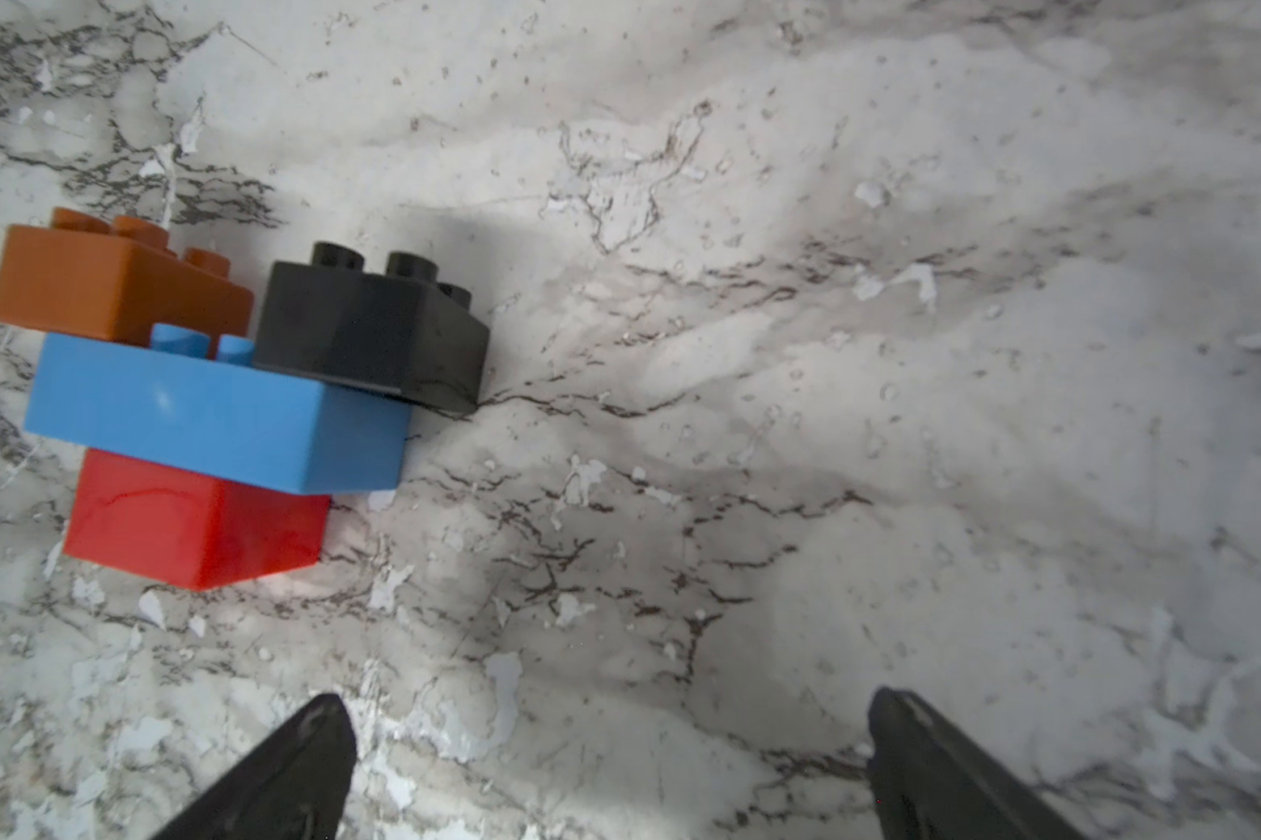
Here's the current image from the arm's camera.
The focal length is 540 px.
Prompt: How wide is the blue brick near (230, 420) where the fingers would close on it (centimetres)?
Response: 2.5cm

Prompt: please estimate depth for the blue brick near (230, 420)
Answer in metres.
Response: 0.097m

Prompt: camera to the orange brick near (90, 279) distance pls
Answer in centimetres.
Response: 10.7cm

